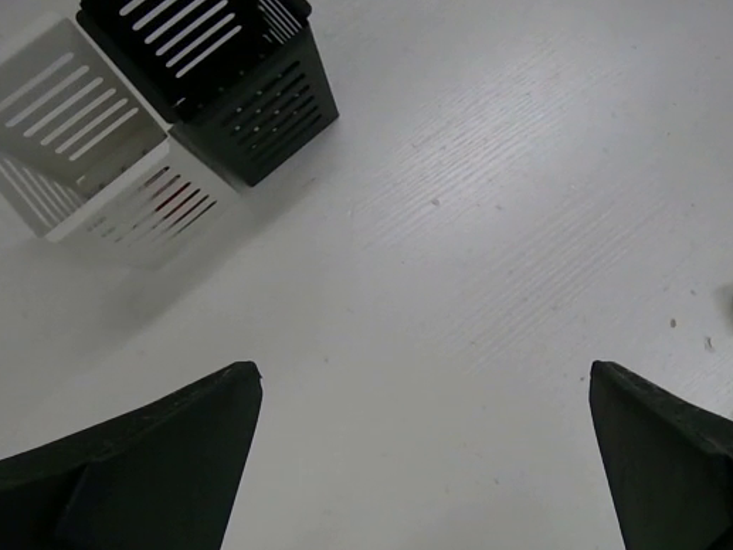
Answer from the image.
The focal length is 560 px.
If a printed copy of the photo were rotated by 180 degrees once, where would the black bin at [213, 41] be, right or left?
Right.
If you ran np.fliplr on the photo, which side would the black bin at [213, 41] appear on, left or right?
Right.
